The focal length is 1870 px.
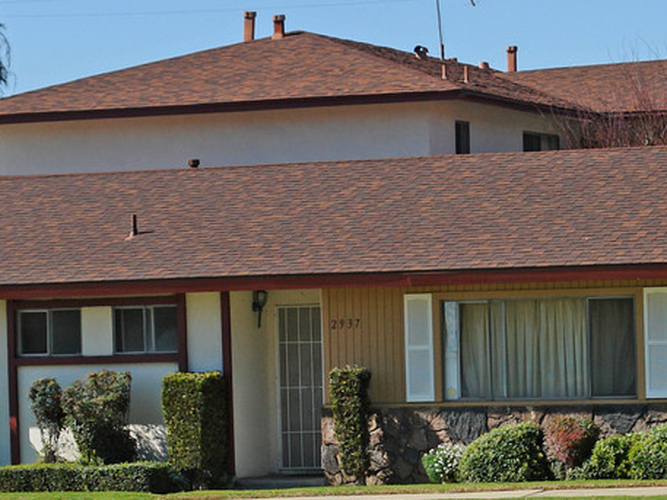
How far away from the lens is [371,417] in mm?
23603

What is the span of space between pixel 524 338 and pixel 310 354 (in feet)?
11.0

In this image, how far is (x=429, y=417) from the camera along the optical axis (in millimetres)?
23539

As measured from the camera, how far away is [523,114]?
1440 inches

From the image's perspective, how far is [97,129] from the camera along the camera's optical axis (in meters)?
35.4

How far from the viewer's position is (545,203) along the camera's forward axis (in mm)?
24861

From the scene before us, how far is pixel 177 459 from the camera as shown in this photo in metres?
24.0

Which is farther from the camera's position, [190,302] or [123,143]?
[123,143]

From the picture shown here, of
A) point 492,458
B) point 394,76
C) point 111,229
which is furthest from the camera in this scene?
point 394,76

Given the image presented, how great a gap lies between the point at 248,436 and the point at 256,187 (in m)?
4.48

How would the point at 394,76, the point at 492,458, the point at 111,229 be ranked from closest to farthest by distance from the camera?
the point at 492,458 → the point at 111,229 → the point at 394,76

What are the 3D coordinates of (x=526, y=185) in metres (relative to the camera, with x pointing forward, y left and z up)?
(25.77, -2.67, 0.89)

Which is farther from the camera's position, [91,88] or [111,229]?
[91,88]

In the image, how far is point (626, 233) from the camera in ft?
75.4

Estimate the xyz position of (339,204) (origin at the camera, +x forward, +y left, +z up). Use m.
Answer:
(26.39, -0.09, 0.64)

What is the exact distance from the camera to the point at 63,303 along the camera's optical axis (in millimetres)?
25325

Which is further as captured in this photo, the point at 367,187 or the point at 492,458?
the point at 367,187

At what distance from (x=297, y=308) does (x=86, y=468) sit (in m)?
3.64

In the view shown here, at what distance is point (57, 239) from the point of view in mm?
26576

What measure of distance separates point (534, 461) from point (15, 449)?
23.8 ft

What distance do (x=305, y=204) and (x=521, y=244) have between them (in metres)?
4.31

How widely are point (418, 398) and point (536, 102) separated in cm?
1404

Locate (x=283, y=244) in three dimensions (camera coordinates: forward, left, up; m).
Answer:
(24.88, 0.65, 0.08)
